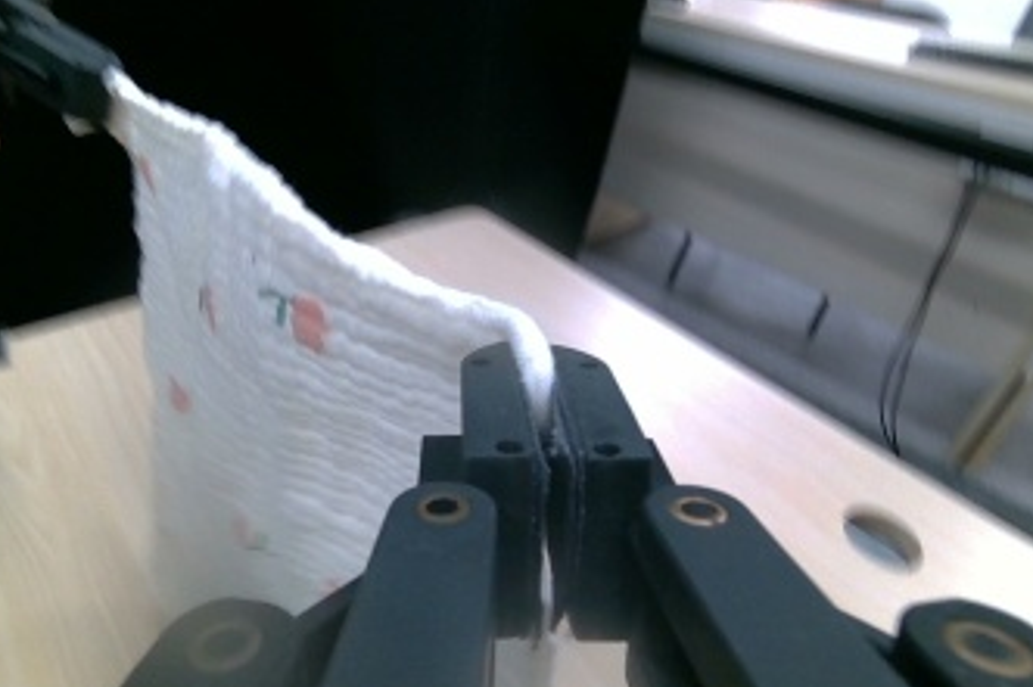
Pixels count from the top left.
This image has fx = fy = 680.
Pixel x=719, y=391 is 0.0 cm above the table.
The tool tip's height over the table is 27.8 cm.
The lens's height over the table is 35.2 cm.
